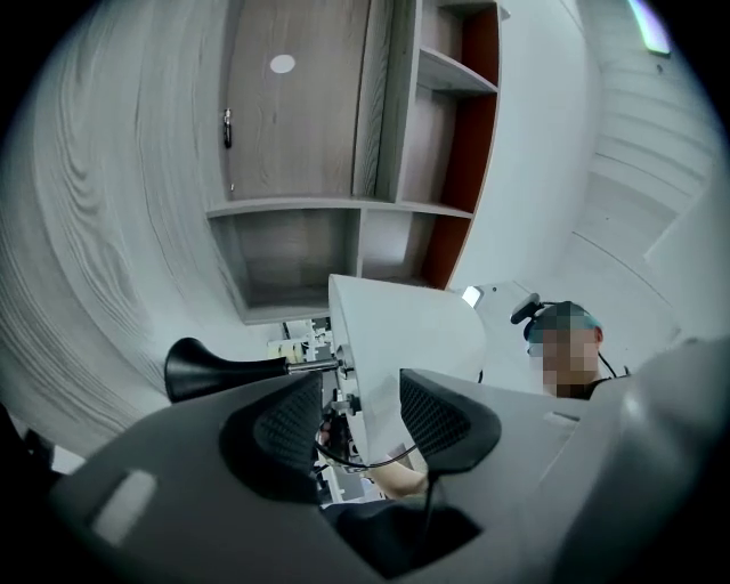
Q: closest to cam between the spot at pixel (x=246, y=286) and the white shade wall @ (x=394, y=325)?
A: the white shade wall @ (x=394, y=325)
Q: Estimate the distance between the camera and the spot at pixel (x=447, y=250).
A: 45.6 cm
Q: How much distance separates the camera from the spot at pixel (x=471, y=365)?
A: 13.1 cm
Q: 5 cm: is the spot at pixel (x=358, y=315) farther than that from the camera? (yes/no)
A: yes
